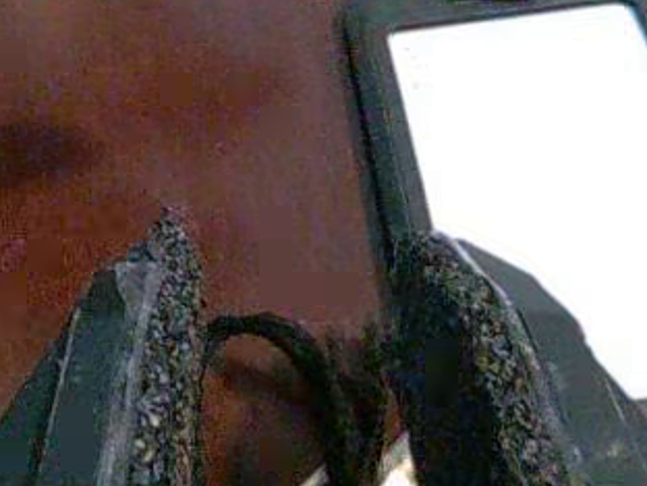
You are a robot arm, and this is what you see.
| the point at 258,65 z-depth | 173 mm |
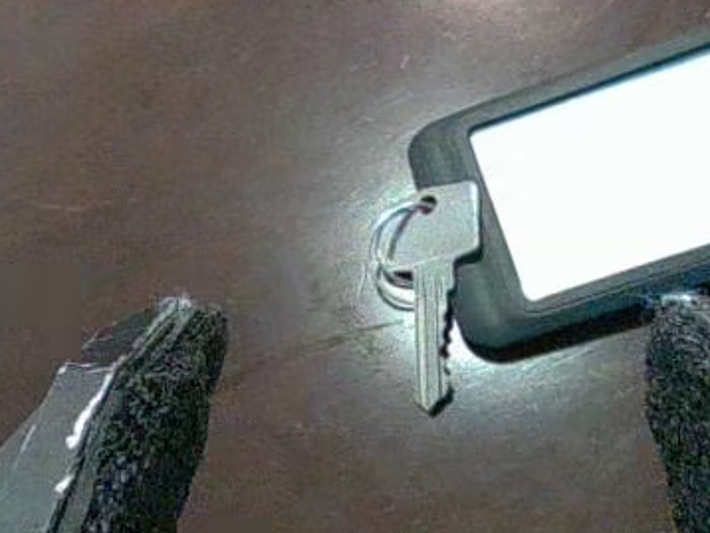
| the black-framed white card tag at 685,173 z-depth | 187 mm |
